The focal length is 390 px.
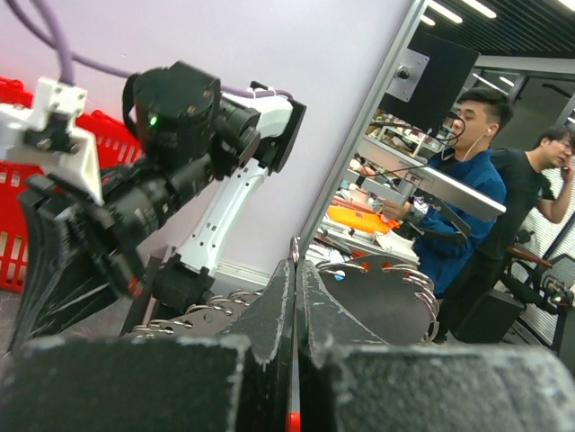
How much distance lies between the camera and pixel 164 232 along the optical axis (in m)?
0.911

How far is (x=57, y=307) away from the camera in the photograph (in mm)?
291

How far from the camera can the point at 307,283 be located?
11.3 centimetres

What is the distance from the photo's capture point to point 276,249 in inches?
37.93

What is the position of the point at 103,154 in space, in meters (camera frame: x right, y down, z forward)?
(-0.373, -0.125, 0.798)

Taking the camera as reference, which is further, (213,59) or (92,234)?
(213,59)

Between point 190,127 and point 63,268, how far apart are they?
133 millimetres

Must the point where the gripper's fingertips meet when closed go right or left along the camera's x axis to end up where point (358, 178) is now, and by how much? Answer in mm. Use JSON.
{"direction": "right", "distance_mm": 181}

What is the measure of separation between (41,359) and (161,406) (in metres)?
0.012

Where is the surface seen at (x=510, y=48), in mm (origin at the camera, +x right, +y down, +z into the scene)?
(2843, -2137, 4807)

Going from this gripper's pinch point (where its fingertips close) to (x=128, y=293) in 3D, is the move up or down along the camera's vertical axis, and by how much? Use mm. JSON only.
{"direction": "down", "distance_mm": 44}

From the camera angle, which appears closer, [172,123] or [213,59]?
[172,123]

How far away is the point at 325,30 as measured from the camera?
78.2 cm

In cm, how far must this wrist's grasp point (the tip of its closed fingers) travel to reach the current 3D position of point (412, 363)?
11.7

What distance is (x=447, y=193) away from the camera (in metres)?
0.984

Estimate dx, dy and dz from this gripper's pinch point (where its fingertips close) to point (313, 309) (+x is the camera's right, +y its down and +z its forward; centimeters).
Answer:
(0.3, 0.3, -5.6)

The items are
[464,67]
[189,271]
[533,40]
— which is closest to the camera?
[189,271]

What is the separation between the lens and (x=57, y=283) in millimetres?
278

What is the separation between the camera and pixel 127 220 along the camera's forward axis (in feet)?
0.970

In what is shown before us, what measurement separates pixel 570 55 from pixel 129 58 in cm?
515.9

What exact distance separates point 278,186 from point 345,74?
0.938 ft

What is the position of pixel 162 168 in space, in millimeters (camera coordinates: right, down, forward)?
(-103, -39, 323)

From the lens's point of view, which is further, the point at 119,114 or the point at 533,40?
the point at 533,40

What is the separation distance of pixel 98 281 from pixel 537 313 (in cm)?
441.0

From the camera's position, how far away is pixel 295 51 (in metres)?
0.791

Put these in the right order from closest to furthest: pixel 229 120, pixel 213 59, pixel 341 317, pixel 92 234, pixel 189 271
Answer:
pixel 341 317 → pixel 92 234 → pixel 229 120 → pixel 189 271 → pixel 213 59
